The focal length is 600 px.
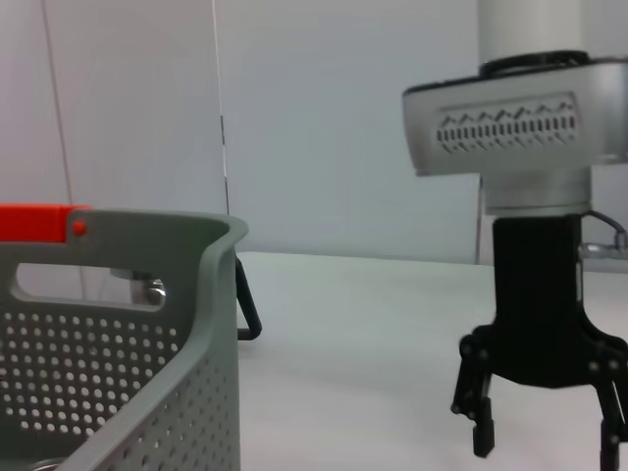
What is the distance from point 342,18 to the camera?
2.725 feet

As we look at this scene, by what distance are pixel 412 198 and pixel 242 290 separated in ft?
1.260

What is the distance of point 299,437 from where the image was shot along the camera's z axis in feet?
1.501

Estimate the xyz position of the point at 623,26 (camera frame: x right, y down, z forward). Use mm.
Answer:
(388, -262, 740)

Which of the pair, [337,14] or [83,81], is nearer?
[83,81]

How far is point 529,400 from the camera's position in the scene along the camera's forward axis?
0.500 meters

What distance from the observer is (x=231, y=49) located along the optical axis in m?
0.890

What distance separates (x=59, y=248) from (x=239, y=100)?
0.571 meters

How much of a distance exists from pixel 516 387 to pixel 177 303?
31.8 cm

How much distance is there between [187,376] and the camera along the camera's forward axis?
260mm

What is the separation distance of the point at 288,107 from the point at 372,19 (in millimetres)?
170

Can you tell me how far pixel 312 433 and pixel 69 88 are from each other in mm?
387

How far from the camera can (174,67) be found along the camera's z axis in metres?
0.783

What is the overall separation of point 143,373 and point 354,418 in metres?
0.181

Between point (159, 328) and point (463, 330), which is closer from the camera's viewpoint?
point (159, 328)

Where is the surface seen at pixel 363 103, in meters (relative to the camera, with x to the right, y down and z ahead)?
(0.080, -0.195, 0.854)

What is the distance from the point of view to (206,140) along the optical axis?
2.931 feet

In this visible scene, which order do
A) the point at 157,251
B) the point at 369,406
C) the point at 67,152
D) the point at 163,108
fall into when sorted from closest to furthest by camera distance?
1. the point at 157,251
2. the point at 369,406
3. the point at 67,152
4. the point at 163,108

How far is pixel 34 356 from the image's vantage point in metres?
0.403

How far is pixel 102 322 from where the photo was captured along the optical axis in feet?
1.266

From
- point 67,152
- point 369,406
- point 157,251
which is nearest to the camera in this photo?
point 157,251

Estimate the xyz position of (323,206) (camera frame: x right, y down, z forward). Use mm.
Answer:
(24, -51, 912)
